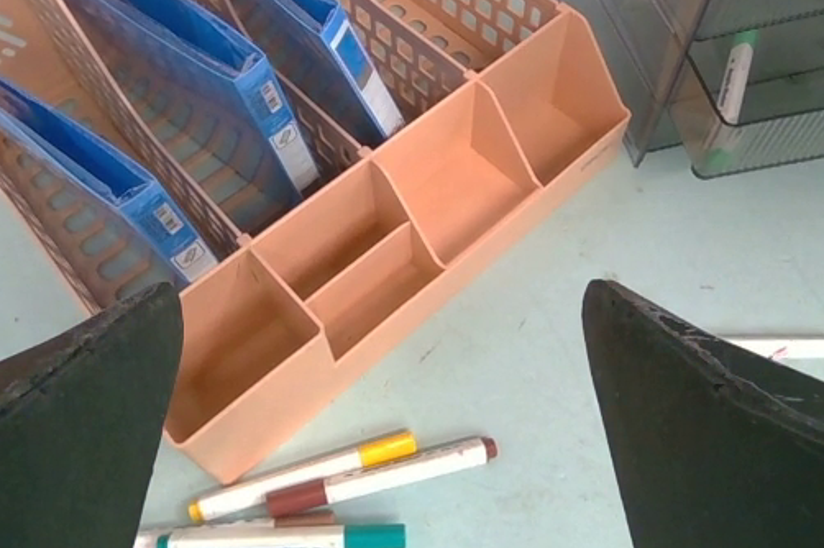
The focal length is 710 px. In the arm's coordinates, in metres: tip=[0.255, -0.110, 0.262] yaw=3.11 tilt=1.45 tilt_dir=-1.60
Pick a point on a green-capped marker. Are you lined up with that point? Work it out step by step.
Green-capped marker: pixel (736, 77)
Going straight down, the gripper lands at: (410, 511)
Offset right in the picture ≈ 0.201 m
Offset up in the picture ≈ 0.225 m
Picture right, in the arm's axes = (cos(yaw), sin(yaw)) = (cos(3.11), sin(3.11)) = (-1.000, 0.032)
Picture up, in the arm's axes = (-sin(yaw), cos(yaw)) = (-0.032, -1.000)
Move = offset right * picture right + offset up * picture up = 0.201 * (-1.000, 0.032) + 0.225 * (-0.032, -1.000) = (-0.208, -0.219) m
Goal = tip + move = (0.255, -0.110) + (-0.208, -0.219) = (0.047, -0.329) m
Distance to move = sqrt((-0.208)^2 + (-0.219)^2) = 0.302 m
Lined up (within 0.02 m)? 0.302 >= 0.02, so no
